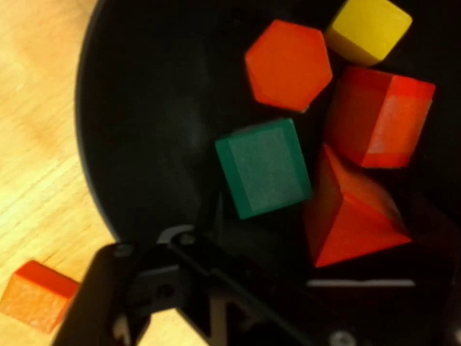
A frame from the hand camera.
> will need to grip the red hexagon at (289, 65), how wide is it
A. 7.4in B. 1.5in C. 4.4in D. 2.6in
B. 1.5in
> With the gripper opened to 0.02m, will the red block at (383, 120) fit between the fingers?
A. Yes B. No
B. No
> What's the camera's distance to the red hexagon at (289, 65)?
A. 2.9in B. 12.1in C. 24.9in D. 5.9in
D. 5.9in
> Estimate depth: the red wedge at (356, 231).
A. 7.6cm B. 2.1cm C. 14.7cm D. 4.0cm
C. 14.7cm
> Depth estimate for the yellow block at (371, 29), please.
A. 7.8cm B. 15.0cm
B. 15.0cm
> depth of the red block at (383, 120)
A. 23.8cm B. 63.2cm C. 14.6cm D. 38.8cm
C. 14.6cm
